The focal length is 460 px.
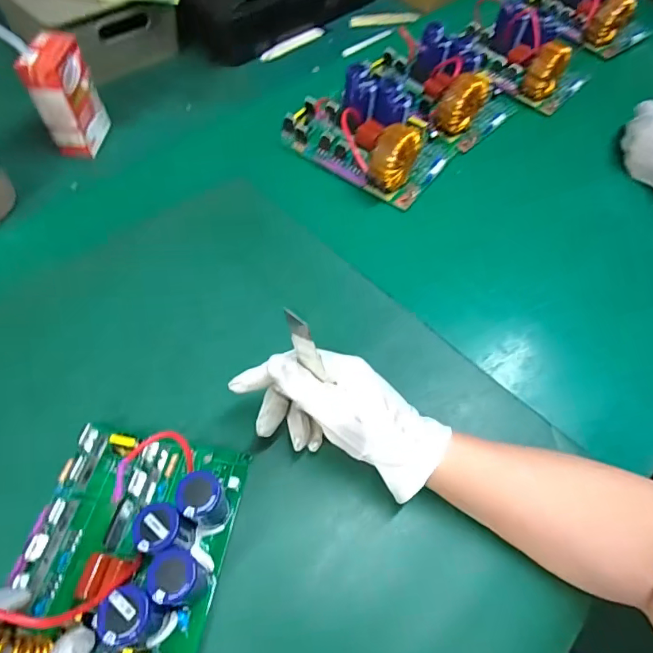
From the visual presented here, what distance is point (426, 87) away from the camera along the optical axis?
0.62 metres

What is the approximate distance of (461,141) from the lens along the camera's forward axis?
1.951 ft

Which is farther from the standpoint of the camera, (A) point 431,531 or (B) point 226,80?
(B) point 226,80

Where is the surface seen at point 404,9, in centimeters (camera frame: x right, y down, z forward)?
(12.5, -50.5, 73.1)

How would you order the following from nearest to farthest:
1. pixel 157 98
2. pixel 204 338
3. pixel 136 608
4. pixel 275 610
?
pixel 136 608
pixel 275 610
pixel 204 338
pixel 157 98

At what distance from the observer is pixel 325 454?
0.38 m

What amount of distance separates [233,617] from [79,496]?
0.478 ft

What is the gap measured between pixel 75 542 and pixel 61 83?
447 mm

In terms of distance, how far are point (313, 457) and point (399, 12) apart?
714 mm

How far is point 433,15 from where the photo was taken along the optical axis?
28.40 inches

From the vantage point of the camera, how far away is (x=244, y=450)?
1.211 ft

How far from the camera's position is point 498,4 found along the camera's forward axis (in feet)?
2.26

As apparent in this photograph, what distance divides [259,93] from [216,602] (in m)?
0.59

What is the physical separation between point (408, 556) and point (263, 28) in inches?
26.87

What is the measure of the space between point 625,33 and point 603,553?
0.81 metres

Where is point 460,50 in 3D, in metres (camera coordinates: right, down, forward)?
(0.179, -0.368, 0.612)

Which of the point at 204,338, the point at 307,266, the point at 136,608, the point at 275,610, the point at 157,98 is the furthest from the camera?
the point at 157,98

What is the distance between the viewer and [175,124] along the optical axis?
58.3 centimetres

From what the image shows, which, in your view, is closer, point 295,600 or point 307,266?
point 295,600

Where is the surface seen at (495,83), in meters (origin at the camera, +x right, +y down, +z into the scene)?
(0.239, -0.345, 0.650)

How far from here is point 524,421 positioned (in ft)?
1.32

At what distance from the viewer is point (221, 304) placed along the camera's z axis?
1.486 feet

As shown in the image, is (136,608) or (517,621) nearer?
(136,608)
